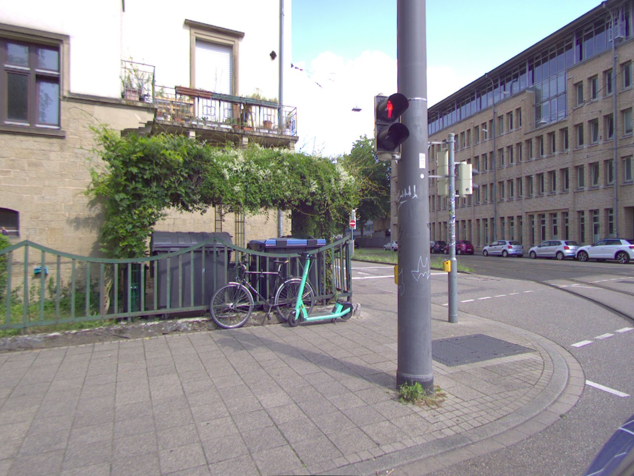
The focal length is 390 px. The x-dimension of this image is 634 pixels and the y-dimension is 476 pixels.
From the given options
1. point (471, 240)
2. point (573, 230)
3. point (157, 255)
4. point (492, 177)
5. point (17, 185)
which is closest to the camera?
point (157, 255)

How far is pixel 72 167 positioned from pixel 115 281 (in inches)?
174

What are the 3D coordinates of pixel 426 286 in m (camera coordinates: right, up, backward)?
(3.58, -1.53, -12.91)

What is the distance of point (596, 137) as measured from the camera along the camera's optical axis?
30756 millimetres

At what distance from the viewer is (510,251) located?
1288 inches

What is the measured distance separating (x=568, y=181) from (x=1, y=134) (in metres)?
37.4

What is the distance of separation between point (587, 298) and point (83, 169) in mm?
12348

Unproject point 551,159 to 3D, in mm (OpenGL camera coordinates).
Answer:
(20306, 6566, -34048)

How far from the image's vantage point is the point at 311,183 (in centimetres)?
734

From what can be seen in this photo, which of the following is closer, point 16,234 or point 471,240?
point 16,234

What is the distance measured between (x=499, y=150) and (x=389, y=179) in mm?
30393

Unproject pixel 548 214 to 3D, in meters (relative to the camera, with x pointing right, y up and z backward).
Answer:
(20.28, 2.03, -34.55)

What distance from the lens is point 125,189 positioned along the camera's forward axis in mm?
6199

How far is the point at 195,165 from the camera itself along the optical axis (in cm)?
655

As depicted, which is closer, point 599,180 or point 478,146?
point 599,180

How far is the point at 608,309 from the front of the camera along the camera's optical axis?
819 cm

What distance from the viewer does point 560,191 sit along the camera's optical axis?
109 feet

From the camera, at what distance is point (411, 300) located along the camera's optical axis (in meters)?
9.75

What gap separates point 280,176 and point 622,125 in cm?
3172

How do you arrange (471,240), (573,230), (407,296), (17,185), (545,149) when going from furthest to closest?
1. (471,240)
2. (545,149)
3. (573,230)
4. (407,296)
5. (17,185)

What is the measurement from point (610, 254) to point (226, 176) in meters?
26.8

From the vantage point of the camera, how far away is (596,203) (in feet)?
99.5

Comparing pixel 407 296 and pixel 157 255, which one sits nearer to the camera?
pixel 157 255
